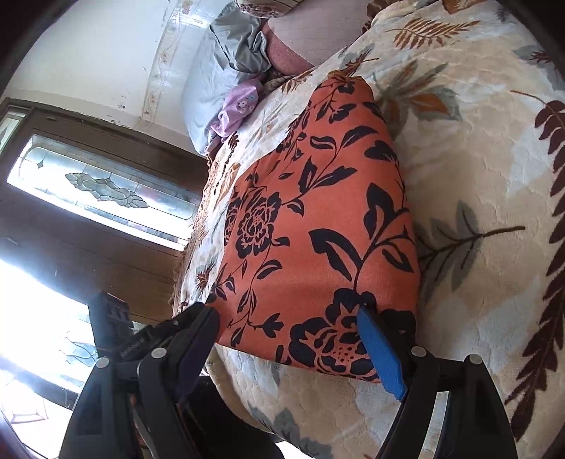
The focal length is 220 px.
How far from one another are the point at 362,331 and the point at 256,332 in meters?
0.092

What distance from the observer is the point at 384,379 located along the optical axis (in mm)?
70

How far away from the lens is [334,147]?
157mm

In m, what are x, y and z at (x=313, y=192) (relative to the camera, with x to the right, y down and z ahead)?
(0.021, -0.043, 0.162)

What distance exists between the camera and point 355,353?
10.6cm

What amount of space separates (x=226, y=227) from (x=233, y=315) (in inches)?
5.06

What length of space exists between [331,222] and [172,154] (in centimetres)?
128.1

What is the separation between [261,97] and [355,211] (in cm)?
59.6

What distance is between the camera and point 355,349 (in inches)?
4.20

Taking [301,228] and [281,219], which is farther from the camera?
[281,219]

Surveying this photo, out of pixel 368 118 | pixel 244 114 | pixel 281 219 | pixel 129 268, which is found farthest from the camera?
pixel 129 268

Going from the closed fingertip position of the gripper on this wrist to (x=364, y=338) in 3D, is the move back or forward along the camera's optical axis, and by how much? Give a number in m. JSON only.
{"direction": "back", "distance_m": 0.034}

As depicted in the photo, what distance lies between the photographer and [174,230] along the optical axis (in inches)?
41.77

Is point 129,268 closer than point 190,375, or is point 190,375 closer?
point 190,375

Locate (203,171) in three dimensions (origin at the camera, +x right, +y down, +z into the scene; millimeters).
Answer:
(-497, -468, 1182)

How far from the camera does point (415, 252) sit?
0.106 m

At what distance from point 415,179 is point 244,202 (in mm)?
196

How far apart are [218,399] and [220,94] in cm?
80.9

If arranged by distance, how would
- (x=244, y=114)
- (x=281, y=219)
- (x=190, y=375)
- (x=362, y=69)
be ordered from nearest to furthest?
(x=190, y=375)
(x=281, y=219)
(x=362, y=69)
(x=244, y=114)

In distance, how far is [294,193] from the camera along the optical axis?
7.26 inches

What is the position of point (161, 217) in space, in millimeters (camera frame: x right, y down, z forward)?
(-670, -167, 1023)

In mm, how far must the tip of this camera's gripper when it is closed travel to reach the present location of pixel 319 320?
20

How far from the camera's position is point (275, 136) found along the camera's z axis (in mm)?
395

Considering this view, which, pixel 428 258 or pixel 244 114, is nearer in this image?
pixel 428 258

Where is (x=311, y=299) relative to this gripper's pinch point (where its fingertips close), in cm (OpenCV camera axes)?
(1.5, -0.4, 0.4)

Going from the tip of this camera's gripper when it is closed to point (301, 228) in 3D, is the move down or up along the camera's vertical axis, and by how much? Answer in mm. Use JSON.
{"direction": "up", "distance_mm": 51}

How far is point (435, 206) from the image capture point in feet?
0.403
